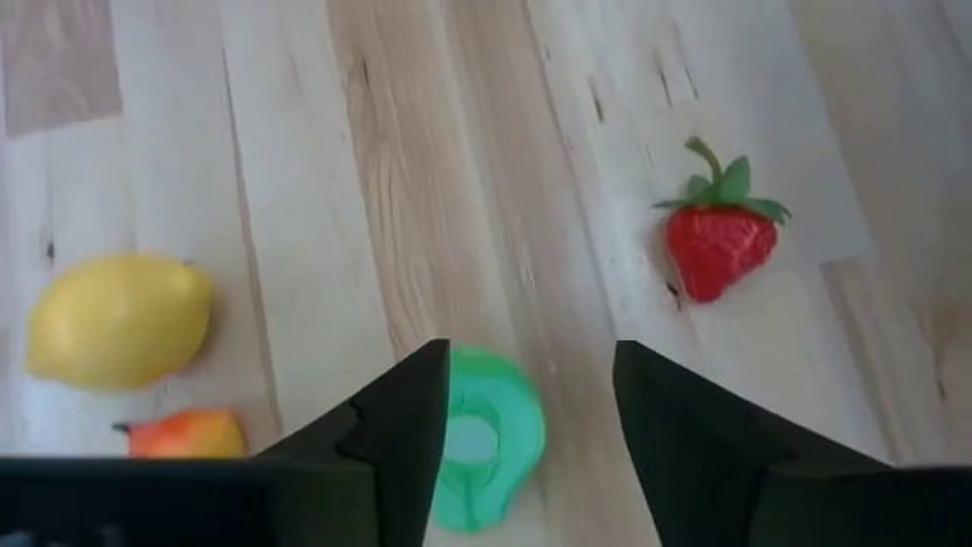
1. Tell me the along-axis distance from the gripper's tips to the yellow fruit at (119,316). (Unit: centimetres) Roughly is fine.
about 4 centimetres
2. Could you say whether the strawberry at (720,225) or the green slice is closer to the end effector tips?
the green slice
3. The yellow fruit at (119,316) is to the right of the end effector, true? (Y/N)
N
